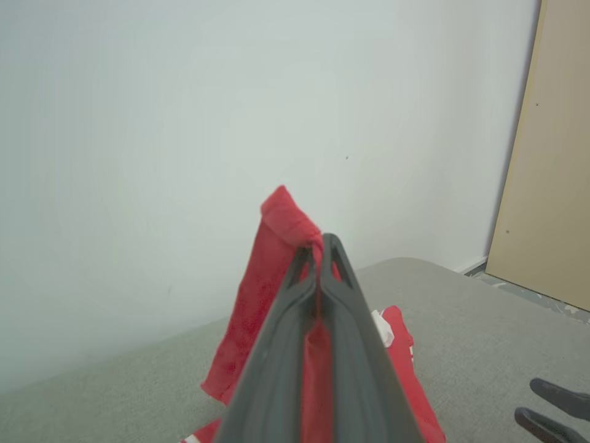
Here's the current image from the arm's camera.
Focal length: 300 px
<question>Depth estimate for point (x=106, y=248), please. Round it.</question>
<answer>0.46 m</answer>
<question>Tell me the distance from the viewpoint to point (x=117, y=301). Round it.</question>
<answer>0.48 m</answer>
<question>Point (x=493, y=191) is how far from the camera? Round it.</question>
<answer>1.16 m</answer>
<question>In the actual world, point (x=493, y=191) is how far from point (x=117, y=301)? Round it.</question>
<answer>1.31 m</answer>
